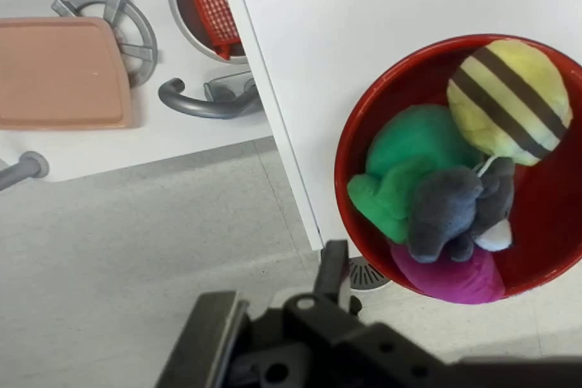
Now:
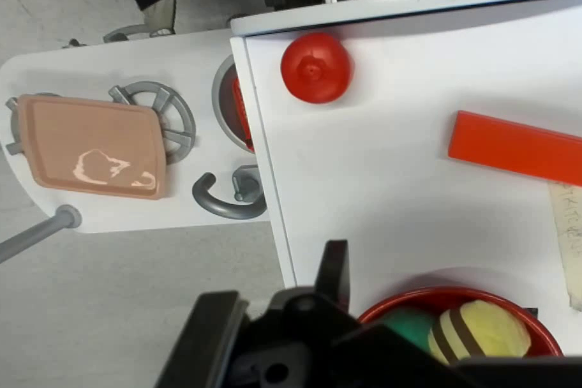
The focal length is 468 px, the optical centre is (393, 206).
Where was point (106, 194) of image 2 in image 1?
[69, 130]
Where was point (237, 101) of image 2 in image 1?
[198, 4]
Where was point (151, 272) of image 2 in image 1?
[143, 243]
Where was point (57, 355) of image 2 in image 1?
[60, 344]
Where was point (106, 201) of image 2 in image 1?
[71, 140]
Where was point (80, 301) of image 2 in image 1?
[73, 284]
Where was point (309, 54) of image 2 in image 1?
out of view
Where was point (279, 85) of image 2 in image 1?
out of view
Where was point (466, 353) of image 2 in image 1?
[500, 85]
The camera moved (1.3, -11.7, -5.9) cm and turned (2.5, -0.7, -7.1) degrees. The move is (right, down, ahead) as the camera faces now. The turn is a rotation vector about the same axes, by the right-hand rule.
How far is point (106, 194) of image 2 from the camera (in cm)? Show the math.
In image 1: (69, 130)
Lens distortion: small
With the camera's turn undone = (69, 130) rotated by (-2.5, 0.7, 7.1) degrees = (90, 113)
Shift in y = 113 - 194 = -81 px
Pixels from centre = 113 - 206 = -93 px
Depth = (focal length * move down - pixels from centre * move ahead) / shift = (468 * (-11.7) - (-93) * (-5.9)) / (-81) = (-5475.6 - 548.7) / (-81) = -6024.3 / (-81) = 74.4 cm
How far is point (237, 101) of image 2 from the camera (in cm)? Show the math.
In image 1: (198, 4)
Lens distortion: small
With the camera's turn undone = (198, 4) rotated by (-2.5, 0.7, 7.1) degrees = (233, 7)
Shift in y = 7 - 101 = -94 px
Pixels from centre = 7 - 206 = -199 px
Depth = (focal length * move down - pixels from centre * move ahead) / shift = (468 * (-11.7) - (-199) * (-5.9)) / (-94) = (-5475.6 - 1174.1) / (-94) = -6649.7 / (-94) = 70.7 cm
